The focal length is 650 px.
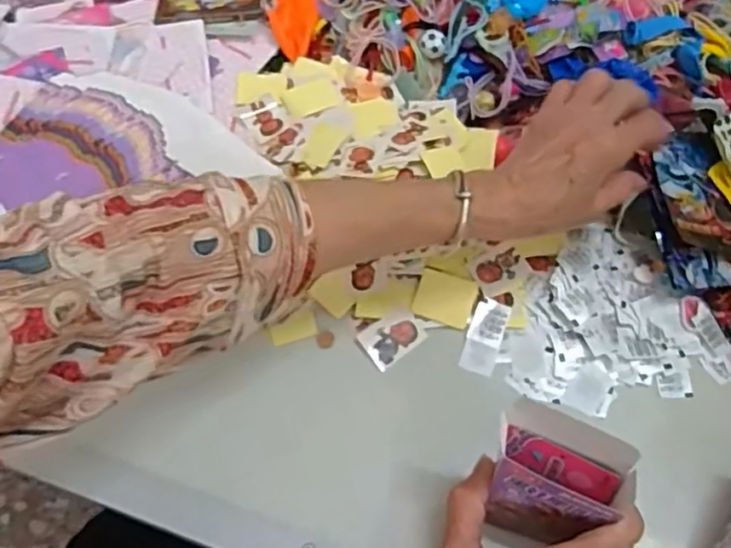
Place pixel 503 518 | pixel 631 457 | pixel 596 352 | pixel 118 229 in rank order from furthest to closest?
pixel 596 352 → pixel 503 518 → pixel 118 229 → pixel 631 457

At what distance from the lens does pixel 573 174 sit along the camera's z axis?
14.67 inches

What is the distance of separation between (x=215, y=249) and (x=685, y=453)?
314 millimetres

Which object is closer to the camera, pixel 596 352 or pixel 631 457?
pixel 631 457

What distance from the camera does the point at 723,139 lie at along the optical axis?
451 millimetres

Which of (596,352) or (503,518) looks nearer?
(503,518)

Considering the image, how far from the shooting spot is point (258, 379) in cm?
45.5

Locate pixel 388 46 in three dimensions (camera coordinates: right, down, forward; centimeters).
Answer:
(2.3, -19.5, 55.9)

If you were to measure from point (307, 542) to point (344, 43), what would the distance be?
39.6 cm

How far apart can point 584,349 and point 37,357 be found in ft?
1.022

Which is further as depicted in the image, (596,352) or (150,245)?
(596,352)

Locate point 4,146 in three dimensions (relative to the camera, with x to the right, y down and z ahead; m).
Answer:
(-0.249, -0.091, 0.521)

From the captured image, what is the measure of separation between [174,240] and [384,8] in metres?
0.330

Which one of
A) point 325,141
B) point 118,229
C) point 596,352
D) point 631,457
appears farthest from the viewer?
point 325,141

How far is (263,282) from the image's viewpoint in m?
0.355

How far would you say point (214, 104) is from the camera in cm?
55.8

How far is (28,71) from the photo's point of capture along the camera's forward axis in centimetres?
57.6

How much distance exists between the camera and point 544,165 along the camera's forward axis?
378 mm

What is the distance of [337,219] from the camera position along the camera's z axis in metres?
0.371

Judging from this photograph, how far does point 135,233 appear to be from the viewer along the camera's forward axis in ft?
1.087

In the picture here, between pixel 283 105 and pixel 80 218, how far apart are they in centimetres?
25.6

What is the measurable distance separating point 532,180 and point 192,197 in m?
0.188

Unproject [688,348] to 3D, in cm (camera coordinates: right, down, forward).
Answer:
(22.7, 5.3, 42.0)
